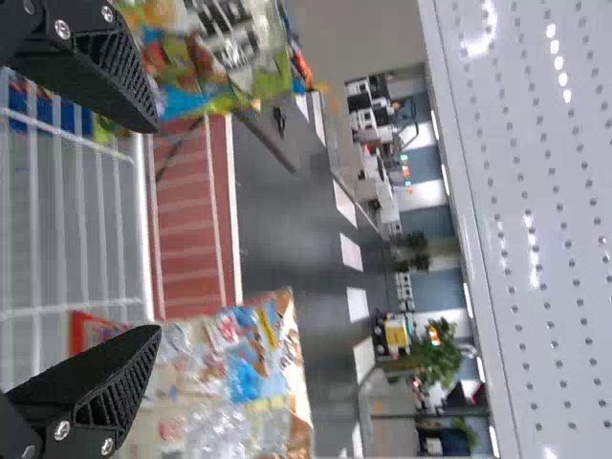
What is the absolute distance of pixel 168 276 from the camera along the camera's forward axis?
0.42 m

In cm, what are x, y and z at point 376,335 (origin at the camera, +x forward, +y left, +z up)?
(725.5, -126.9, -208.4)

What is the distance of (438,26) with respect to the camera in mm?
361

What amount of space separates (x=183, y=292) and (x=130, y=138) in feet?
0.63

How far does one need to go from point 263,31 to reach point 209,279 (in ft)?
0.87

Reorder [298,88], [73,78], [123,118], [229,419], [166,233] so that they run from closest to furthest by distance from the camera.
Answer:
[73,78]
[123,118]
[229,419]
[166,233]
[298,88]

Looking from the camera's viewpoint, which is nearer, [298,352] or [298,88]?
[298,352]

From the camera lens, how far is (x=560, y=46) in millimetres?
332

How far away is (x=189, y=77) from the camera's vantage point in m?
0.38

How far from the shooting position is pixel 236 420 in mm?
309

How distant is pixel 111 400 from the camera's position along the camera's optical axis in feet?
0.37

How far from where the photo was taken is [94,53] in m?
0.11

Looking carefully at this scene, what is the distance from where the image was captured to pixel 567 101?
0.33m

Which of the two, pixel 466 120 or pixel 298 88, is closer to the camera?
pixel 466 120

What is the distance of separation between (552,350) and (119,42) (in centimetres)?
36.2

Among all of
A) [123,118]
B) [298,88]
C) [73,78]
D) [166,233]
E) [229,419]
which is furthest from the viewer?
[298,88]

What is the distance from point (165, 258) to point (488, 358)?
0.34 metres

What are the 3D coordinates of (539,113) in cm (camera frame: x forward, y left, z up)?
(33.1, -20.3, 10.1)

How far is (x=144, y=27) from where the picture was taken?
1.198 feet

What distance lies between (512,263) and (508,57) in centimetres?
18.8

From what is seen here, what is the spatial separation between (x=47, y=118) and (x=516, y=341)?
1.667 feet

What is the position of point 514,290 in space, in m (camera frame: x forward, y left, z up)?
(0.322, -0.176, -0.054)

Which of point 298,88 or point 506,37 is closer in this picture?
point 506,37
